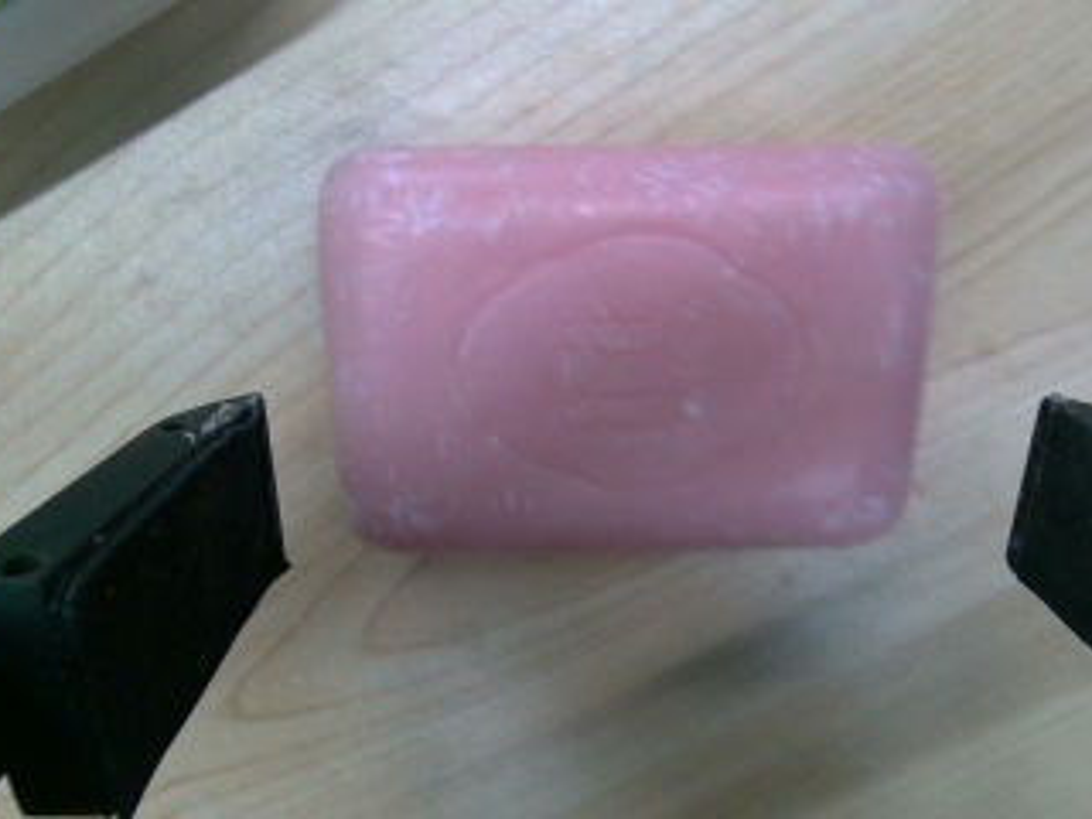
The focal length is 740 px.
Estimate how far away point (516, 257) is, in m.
0.09
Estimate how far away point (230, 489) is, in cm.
7.9
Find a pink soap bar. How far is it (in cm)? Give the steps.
Location: (629, 319)
Edge pixels: (329, 348), (923, 348)
Span in pixels = 923 - 329 = 594 px
Real span ≈ 7.4 cm
Depth = focal length × real span / span in pixels = 740 × 7.4 / 594 = 9.2 cm
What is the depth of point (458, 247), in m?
0.09
